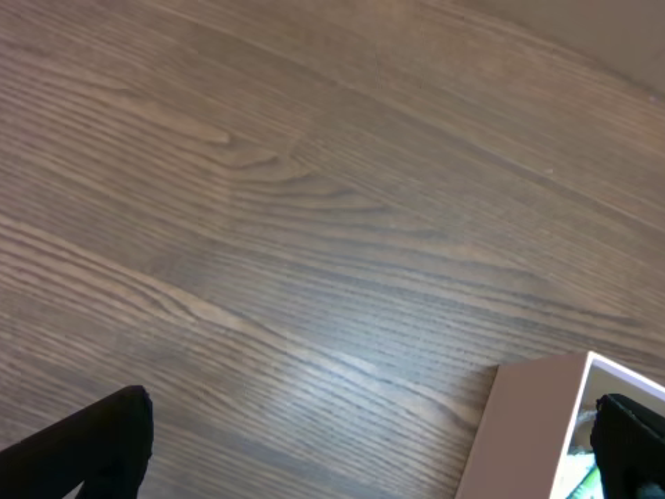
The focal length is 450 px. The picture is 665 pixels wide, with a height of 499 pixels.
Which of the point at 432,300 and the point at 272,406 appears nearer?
the point at 272,406

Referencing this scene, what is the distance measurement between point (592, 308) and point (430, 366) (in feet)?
0.50

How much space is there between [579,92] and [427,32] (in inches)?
6.41

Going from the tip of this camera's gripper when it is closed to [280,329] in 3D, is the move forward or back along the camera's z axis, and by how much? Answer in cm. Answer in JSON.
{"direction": "forward", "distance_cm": 21.9}

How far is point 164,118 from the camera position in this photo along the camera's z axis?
1.150ft

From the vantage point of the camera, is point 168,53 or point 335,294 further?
point 168,53

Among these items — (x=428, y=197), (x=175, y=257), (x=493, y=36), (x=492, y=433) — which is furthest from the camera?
(x=493, y=36)

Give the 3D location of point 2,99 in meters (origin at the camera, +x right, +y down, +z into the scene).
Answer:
(-0.231, -0.106, 0.338)

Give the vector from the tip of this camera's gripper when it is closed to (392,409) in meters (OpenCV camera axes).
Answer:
(0.033, 0.076, 0.212)

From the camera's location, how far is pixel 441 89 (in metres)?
0.40

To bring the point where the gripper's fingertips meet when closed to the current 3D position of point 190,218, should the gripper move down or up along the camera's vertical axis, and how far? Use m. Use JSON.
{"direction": "up", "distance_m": 0.056}

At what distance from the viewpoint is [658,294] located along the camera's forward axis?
36.5 centimetres

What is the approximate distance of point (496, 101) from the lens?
0.40m

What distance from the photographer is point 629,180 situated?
0.40m

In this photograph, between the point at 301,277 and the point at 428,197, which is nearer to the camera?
the point at 301,277

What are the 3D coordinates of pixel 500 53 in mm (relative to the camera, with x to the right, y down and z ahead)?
(164, -191, 422)

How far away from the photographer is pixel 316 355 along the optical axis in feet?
1.02

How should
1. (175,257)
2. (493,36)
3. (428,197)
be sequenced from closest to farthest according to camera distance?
(175,257) < (428,197) < (493,36)

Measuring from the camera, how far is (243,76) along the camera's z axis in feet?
1.22

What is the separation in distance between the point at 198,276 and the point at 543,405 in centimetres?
23.4

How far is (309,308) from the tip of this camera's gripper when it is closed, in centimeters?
22.7

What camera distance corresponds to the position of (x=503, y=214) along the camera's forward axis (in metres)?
0.37

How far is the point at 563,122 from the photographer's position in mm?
408

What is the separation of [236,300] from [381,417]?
12.8cm

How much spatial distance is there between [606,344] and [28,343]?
0.41m

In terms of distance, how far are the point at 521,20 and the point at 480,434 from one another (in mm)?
391

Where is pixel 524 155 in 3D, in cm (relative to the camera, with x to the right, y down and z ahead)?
(17.2, -8.4, 38.9)
